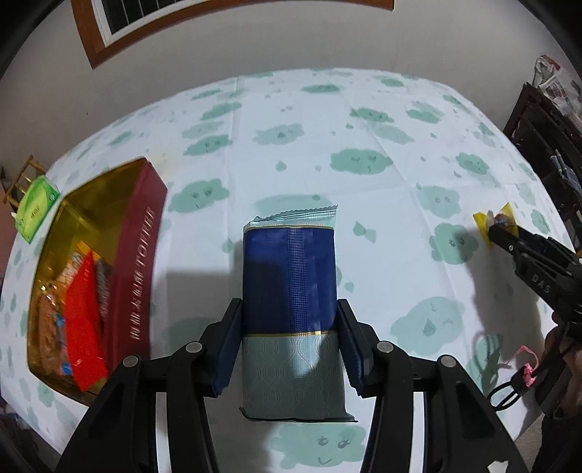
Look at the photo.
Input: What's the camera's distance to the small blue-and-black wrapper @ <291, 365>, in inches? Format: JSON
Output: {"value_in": 3.6}
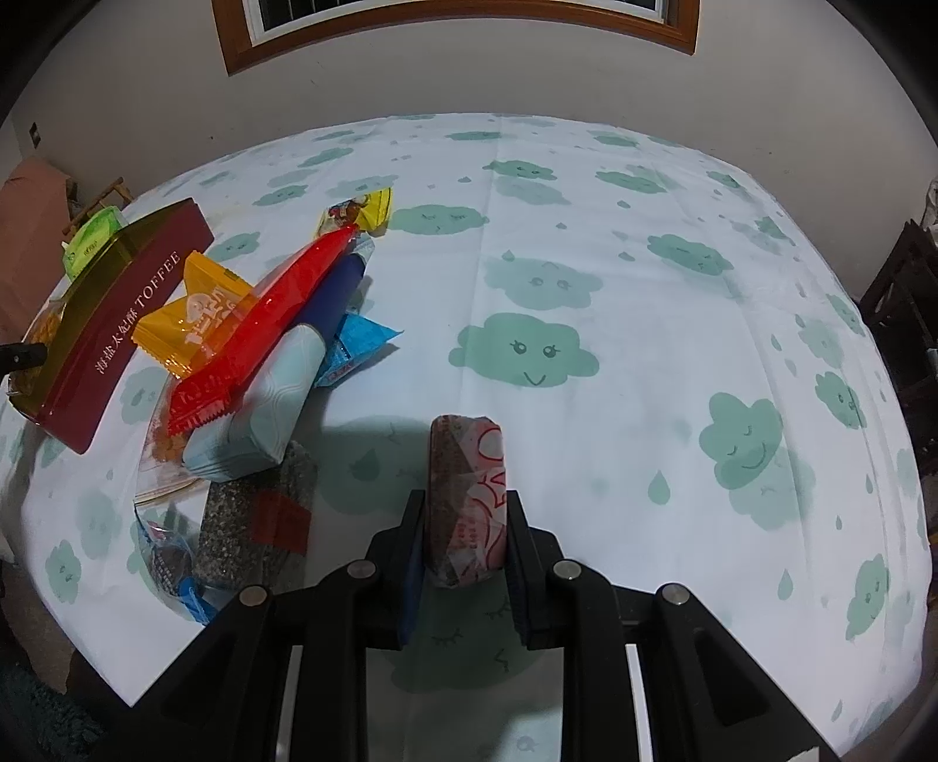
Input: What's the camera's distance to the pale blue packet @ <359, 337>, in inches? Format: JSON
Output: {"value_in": 5.7}
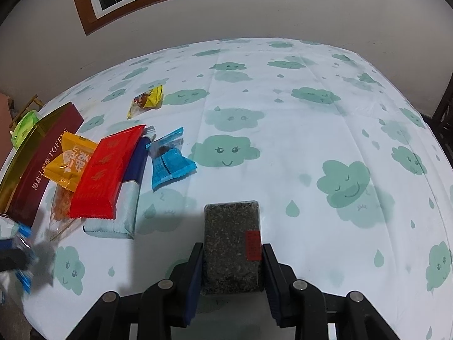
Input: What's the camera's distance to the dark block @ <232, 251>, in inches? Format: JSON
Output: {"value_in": 4.2}
